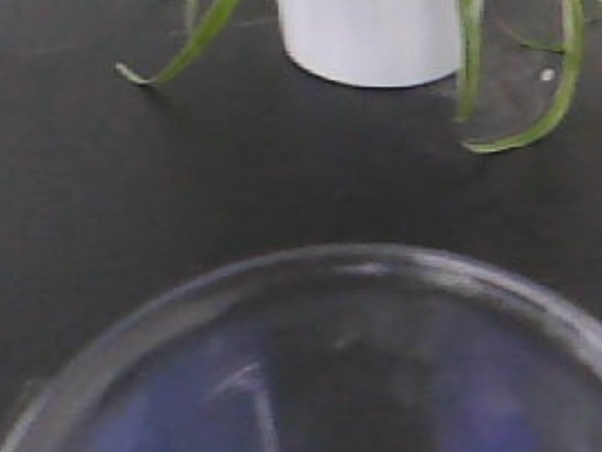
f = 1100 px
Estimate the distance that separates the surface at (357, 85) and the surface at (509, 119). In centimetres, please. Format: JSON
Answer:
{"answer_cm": 11.1}
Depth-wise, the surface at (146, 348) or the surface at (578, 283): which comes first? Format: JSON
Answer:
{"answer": "surface at (146, 348)"}
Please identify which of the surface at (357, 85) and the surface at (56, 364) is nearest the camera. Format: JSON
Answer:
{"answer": "surface at (56, 364)"}
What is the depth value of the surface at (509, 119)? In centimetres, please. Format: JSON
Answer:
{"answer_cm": 77.9}
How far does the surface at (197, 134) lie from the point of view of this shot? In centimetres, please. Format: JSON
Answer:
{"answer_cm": 75.6}
